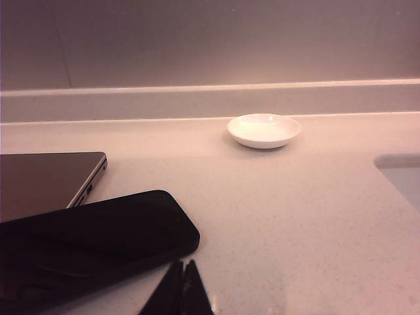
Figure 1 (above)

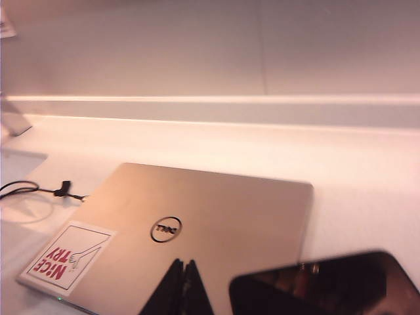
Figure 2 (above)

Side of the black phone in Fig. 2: right.
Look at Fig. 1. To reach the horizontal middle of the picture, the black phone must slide right.
